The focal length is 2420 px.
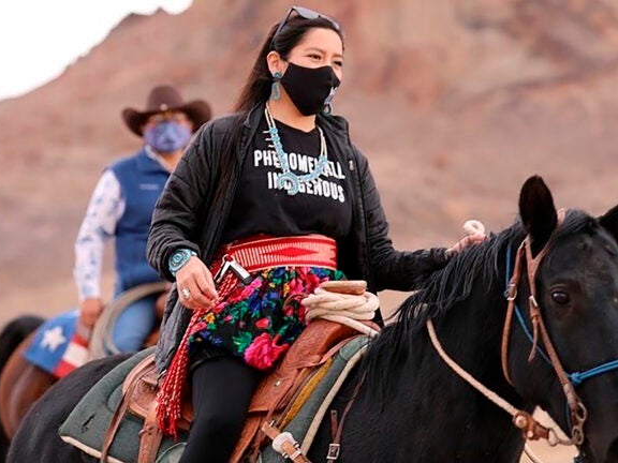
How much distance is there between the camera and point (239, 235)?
24.3 feet

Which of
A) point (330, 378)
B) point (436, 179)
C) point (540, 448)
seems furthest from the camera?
point (436, 179)

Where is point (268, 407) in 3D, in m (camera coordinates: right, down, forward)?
(-0.12, 0.51, 6.99)

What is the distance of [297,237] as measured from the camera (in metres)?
7.38

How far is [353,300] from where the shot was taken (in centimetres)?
721

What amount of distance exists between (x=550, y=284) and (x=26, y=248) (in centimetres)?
7030

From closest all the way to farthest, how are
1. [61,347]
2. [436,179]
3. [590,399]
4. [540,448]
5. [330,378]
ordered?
[590,399] → [330,378] → [61,347] → [540,448] → [436,179]

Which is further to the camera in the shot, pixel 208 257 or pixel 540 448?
pixel 540 448

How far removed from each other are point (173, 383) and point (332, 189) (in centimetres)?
80

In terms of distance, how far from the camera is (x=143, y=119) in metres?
15.2

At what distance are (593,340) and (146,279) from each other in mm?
8281

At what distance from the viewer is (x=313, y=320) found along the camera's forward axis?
23.8 feet

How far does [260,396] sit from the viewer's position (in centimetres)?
709

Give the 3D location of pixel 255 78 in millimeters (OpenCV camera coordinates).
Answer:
(-171, -491, 7779)

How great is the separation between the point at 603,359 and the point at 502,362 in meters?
0.58

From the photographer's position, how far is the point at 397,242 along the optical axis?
67554 mm

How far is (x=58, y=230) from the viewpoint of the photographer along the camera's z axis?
76.7 m

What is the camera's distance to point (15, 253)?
75.5m

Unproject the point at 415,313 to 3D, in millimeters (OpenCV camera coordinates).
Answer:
(306, 235, 6930)

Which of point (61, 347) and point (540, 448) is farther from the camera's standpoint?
point (540, 448)

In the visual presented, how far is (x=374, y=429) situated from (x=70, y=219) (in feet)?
234

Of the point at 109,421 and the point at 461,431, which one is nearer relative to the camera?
the point at 461,431

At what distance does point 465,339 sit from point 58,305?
57.9 m
